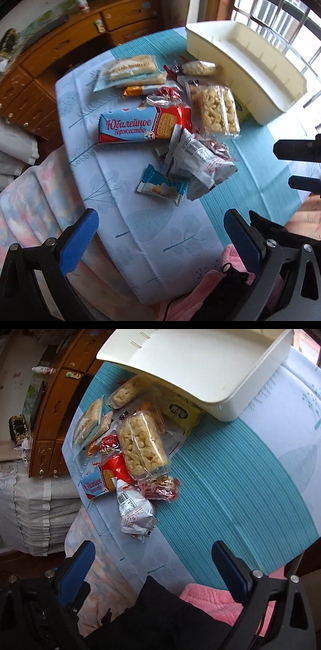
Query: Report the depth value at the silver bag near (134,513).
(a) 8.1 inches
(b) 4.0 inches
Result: (a) 8.1 inches
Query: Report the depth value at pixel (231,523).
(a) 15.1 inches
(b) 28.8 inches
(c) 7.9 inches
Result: (c) 7.9 inches
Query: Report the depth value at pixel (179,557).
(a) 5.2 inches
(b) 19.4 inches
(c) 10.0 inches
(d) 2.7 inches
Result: (c) 10.0 inches
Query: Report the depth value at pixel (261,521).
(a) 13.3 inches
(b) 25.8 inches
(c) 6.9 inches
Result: (c) 6.9 inches
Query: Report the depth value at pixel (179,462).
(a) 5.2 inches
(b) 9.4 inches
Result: (b) 9.4 inches
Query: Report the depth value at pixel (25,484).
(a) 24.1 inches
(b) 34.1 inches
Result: (b) 34.1 inches
